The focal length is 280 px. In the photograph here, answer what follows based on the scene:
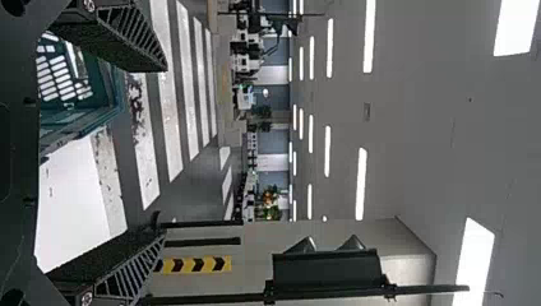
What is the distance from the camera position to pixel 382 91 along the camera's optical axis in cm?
361.3

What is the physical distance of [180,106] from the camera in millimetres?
3742

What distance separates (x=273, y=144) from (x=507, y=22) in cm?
1294.7

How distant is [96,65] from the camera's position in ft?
1.358

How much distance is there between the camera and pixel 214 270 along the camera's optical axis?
99.08 inches

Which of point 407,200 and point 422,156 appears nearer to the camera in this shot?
point 422,156

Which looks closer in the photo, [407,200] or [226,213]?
[407,200]

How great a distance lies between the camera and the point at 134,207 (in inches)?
93.56

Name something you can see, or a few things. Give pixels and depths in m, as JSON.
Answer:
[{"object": "crate", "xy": [115, 96], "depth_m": 0.432}]

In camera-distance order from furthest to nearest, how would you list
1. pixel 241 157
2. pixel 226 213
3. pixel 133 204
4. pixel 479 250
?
pixel 241 157, pixel 226 213, pixel 133 204, pixel 479 250

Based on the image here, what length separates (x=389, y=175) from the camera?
11.378 ft

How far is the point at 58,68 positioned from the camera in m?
0.416

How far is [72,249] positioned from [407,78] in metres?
3.231

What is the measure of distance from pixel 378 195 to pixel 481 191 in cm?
183.8

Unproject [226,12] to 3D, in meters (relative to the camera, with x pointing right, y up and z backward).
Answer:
(-0.971, 3.078, -6.057)

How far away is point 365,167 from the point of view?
4.278 meters

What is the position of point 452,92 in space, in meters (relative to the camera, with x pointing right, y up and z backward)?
(1.503, 0.492, -2.270)

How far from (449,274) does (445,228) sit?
0.388 metres
